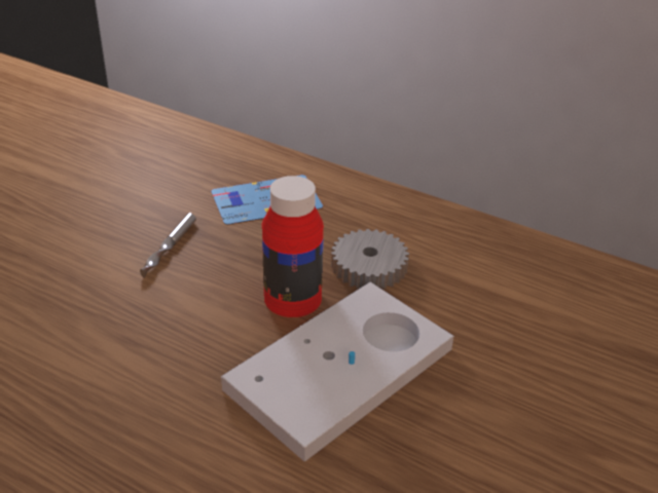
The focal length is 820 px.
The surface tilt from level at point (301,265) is 90°.
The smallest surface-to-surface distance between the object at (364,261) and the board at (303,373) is 0.5 centimeters.
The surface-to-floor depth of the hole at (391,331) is 1.2 centimeters.
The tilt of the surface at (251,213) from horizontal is 0°.
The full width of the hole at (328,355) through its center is 0.8 centimeters.
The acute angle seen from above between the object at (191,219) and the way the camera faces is 19°.
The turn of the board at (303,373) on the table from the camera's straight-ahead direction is 45°.
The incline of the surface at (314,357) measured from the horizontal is 0°.
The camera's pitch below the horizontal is 37°.
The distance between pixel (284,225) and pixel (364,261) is 9.7 centimeters.
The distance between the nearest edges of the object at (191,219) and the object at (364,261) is 12.0 centimeters.
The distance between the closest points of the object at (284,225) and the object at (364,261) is 1.9 centimeters.
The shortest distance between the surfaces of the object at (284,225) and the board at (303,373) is 1.5 centimeters.
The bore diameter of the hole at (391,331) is 3.9 centimeters.
